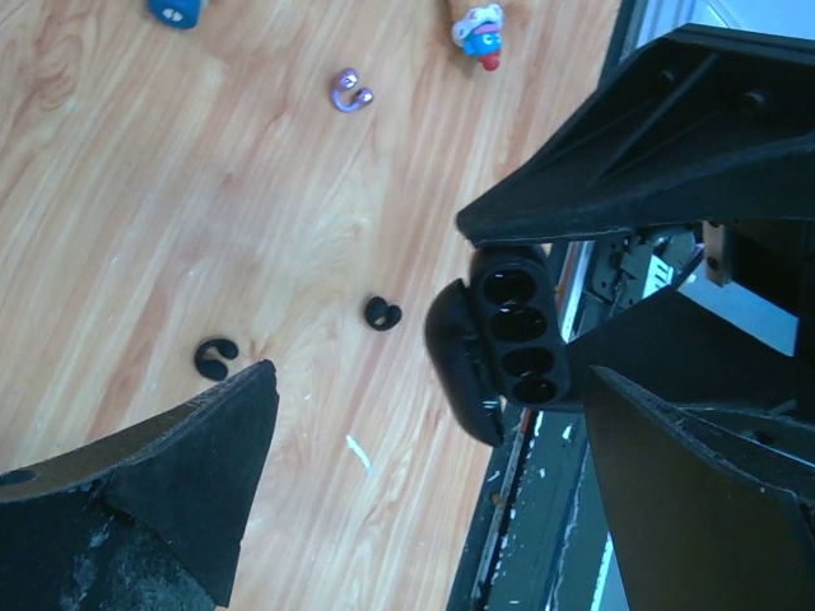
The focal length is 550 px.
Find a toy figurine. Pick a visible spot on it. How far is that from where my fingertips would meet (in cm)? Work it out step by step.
Where the fingertips would meet: at (428, 375), depth ≈ 14.9 cm
Toy figurine: at (485, 26), depth ≈ 41.3 cm
Forward = object depth − fingertip depth = 41.3 − 14.9 = 26.4 cm
Right of the fingertips ≈ 4.0 cm
Down from the fingertips ≈ -23.2 cm
Distance = √(forward² + right² + down²) = √(26.4² + 4.0² + (-23.2)²) = 35.4 cm
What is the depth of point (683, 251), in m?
0.58
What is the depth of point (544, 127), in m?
0.49
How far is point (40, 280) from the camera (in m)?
0.29
